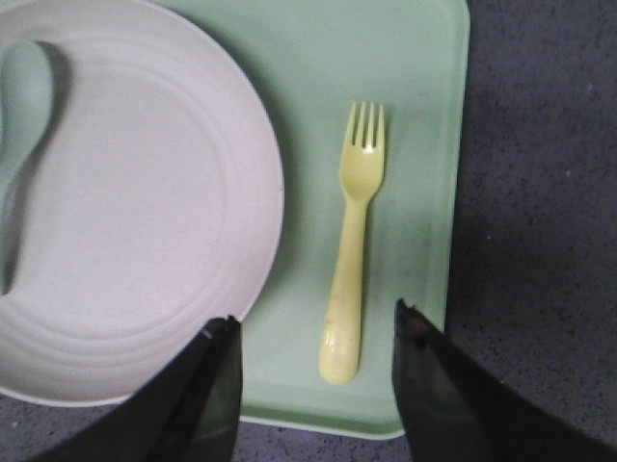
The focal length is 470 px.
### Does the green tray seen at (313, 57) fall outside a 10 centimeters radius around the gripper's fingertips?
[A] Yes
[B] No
A

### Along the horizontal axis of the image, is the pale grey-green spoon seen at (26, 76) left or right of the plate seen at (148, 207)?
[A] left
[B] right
A

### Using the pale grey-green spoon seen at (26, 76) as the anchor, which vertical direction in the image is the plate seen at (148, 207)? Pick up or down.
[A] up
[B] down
B

